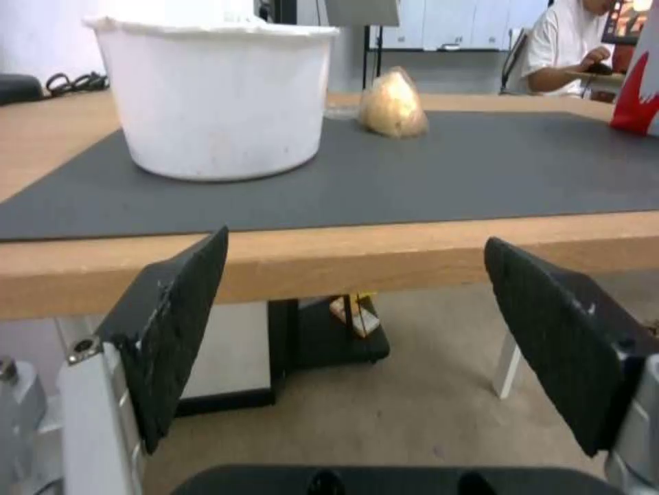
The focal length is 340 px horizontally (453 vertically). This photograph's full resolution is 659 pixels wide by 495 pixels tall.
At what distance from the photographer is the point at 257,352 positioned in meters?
1.078

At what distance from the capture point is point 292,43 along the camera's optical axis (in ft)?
0.889

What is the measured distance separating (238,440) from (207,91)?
949mm

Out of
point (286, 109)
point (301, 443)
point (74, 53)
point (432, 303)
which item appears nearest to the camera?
point (286, 109)

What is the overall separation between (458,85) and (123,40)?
3.406m

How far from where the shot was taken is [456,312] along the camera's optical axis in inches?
60.59

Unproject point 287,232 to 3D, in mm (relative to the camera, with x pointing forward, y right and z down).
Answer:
(239, -29, -9)

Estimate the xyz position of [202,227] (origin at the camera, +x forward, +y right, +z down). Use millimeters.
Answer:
(234, -88, -11)

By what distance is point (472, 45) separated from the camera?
115.49 inches

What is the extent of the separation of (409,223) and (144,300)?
0.203 meters

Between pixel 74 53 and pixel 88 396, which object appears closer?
pixel 88 396

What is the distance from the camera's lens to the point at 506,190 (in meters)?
0.315

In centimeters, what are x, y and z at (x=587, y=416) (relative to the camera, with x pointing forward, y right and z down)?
(8.0, 6.2, 3.0)

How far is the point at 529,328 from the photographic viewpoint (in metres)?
0.100

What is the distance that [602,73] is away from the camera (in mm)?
1580

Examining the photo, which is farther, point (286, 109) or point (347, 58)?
point (347, 58)

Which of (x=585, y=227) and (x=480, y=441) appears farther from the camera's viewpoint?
(x=480, y=441)

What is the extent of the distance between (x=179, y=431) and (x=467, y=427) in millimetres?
923

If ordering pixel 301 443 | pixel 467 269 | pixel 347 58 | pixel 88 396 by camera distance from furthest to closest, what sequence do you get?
pixel 347 58 → pixel 301 443 → pixel 467 269 → pixel 88 396

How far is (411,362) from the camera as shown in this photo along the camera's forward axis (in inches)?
50.86

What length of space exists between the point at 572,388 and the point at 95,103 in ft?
2.399

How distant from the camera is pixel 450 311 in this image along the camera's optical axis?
154.6cm

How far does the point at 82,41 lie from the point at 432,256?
0.848 meters
